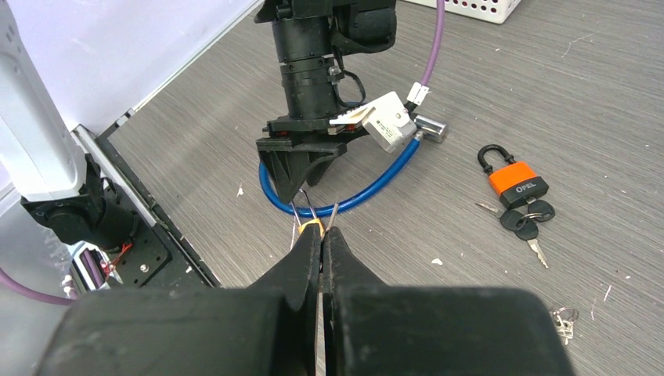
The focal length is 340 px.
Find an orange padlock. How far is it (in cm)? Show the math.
Pixel: (519, 187)
Opposite edges: (491, 184), (525, 164)
Span in the image = sqrt((525 - 491)**2 + (184 - 164)**2) = 39 px
Real span ~ 4.4 cm
Depth = focal length * real span / span in the image = 340 * 4.4 / 39 = 38.4 cm
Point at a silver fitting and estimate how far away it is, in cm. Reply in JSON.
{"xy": [434, 129], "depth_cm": 42.0}
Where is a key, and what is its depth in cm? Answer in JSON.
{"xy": [526, 234], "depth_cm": 34.9}
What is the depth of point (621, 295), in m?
0.309
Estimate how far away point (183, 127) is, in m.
0.580
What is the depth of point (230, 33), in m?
0.672
